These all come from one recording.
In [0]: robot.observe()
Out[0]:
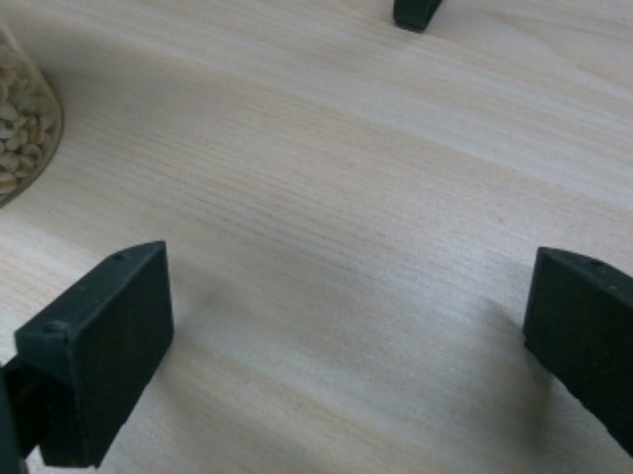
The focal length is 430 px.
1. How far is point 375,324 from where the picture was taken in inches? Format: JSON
{"result_in": 4.0}
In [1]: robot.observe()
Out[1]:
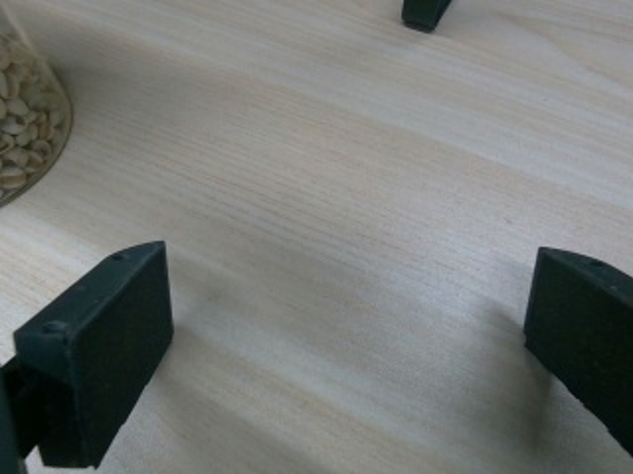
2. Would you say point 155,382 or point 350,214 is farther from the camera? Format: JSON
{"result": "point 350,214"}
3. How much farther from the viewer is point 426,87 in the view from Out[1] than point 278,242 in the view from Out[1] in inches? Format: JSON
{"result_in": 1.1}
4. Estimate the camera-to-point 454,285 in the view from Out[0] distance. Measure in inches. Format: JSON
{"result_in": 4.2}
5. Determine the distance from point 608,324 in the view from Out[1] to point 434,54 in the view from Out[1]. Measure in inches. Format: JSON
{"result_in": 4.3}
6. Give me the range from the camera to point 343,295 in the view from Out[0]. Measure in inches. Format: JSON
{"result_in": 4.1}
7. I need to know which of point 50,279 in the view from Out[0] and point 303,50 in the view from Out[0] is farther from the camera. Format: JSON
{"result": "point 303,50 in the view from Out[0]"}
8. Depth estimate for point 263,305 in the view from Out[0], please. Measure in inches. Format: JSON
{"result_in": 4.1}
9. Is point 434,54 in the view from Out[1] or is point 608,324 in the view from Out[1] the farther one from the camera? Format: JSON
{"result": "point 434,54 in the view from Out[1]"}
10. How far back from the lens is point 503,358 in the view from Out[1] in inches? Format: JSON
{"result_in": 3.9}
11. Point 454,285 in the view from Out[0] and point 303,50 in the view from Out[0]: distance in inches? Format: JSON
{"result_in": 3.8}
